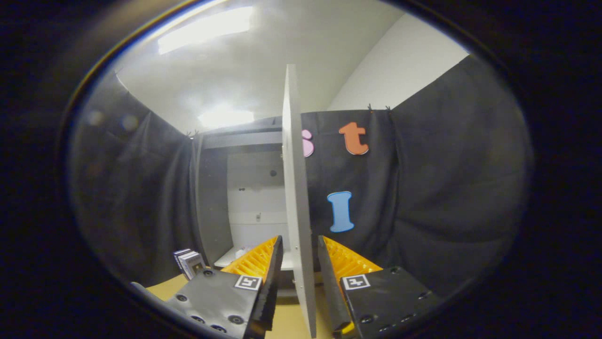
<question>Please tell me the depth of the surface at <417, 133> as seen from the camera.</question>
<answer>70 centimetres</answer>
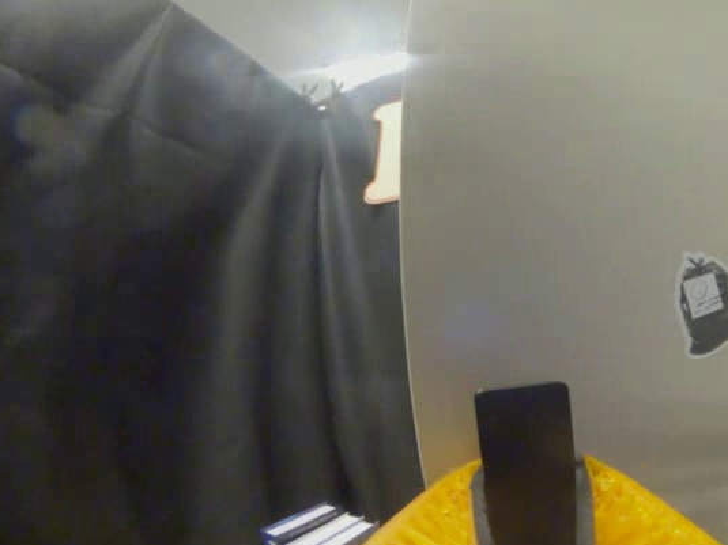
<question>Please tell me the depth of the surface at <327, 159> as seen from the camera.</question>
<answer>116 centimetres</answer>
